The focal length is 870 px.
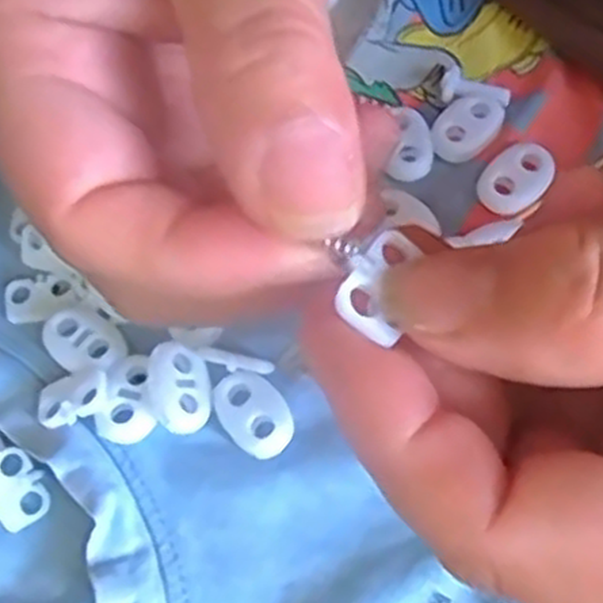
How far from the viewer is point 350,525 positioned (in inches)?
7.81

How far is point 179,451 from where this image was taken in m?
0.210

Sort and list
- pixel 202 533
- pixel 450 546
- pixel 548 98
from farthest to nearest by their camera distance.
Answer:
pixel 548 98 → pixel 202 533 → pixel 450 546

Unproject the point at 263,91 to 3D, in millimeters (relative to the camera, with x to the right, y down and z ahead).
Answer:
(-5, -30, 127)

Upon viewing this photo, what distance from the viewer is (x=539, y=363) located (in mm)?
119

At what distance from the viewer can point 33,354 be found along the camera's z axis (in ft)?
0.727

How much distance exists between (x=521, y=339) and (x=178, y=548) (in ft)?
0.365

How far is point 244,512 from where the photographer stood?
20.0 cm

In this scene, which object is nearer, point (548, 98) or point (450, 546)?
point (450, 546)

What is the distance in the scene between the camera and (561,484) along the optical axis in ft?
0.362

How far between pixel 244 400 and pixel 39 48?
9.9 cm

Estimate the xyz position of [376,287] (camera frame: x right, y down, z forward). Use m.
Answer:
(0.011, -0.002, 0.131)

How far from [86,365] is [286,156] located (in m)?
0.107

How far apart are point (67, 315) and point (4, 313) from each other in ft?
0.060

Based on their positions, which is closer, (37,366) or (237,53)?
(237,53)

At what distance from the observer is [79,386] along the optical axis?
0.211 m

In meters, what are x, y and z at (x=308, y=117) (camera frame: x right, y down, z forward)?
(0.001, -0.027, 0.129)

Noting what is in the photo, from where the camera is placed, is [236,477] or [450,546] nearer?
[450,546]

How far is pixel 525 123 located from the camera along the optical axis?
0.234 meters

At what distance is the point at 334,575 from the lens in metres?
0.193

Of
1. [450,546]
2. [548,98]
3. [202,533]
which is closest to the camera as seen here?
[450,546]

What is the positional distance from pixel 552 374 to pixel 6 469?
0.140 meters

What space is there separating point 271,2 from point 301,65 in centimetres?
1.0
